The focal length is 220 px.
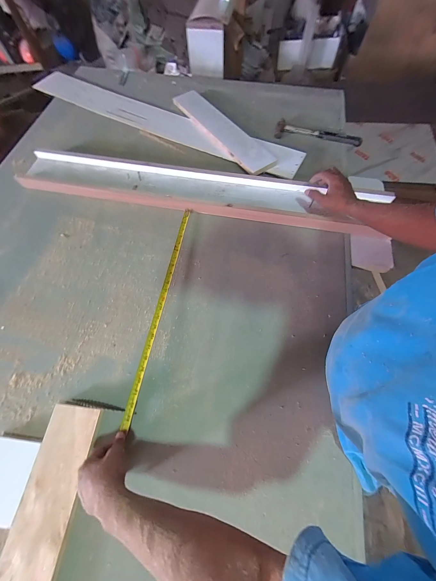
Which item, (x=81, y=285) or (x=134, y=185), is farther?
(x=134, y=185)

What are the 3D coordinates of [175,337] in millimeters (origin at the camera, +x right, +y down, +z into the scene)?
(-108, 119, 556)

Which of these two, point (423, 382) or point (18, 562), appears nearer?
point (423, 382)

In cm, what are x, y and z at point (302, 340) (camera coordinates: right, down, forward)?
(21.2, 12.5, 55.0)

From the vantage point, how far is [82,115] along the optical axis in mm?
954

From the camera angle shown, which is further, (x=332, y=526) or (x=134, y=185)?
(x=134, y=185)

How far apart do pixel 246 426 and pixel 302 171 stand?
81.3cm

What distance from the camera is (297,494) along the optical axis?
0.434 m

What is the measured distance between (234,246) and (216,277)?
0.386 ft

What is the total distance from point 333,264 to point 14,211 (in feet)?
3.428

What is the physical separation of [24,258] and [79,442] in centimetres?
54.4

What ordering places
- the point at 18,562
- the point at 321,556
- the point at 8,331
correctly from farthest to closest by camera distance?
the point at 8,331 > the point at 18,562 > the point at 321,556

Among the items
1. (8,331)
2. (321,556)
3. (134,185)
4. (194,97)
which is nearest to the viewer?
(321,556)

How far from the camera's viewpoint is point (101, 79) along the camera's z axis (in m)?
1.046

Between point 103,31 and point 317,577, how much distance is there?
3.002 m

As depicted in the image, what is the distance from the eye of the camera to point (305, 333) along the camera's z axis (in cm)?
55.7

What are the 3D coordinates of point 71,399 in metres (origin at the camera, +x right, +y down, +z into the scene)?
(-0.338, 0.251, 0.505)

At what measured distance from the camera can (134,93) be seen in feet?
3.208

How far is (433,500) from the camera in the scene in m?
0.162

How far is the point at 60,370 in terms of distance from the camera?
20.89 inches

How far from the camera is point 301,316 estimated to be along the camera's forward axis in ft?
1.877

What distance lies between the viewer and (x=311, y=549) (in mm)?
193

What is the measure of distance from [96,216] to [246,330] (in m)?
0.600
